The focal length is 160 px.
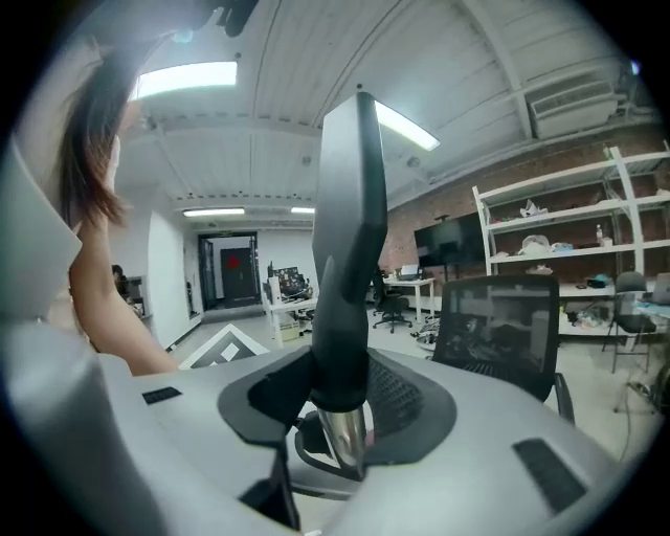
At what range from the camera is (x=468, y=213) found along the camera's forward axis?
2.34 m

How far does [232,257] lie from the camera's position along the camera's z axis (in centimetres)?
503.0

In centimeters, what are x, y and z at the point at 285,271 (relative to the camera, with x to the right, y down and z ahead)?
(-65.4, 0.7, 185.5)

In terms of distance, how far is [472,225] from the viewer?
1973mm

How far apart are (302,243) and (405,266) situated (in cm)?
365.5

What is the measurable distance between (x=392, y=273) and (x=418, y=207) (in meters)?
1.73

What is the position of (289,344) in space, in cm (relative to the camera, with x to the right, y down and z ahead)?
(-83.2, 123.0, 243.6)

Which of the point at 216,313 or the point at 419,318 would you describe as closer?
the point at 419,318

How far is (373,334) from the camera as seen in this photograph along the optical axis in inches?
102.15

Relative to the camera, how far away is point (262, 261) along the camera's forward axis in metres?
4.90

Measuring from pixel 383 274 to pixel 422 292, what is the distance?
1.21 meters

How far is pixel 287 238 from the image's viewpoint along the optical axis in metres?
5.28

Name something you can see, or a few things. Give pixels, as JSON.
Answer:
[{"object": "short chrome stub", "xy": [344, 441]}]

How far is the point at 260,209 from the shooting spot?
4035 millimetres

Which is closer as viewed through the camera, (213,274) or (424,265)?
(424,265)

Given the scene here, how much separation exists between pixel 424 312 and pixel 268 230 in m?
5.17

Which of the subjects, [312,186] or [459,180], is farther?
[312,186]

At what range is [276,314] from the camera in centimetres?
168.7
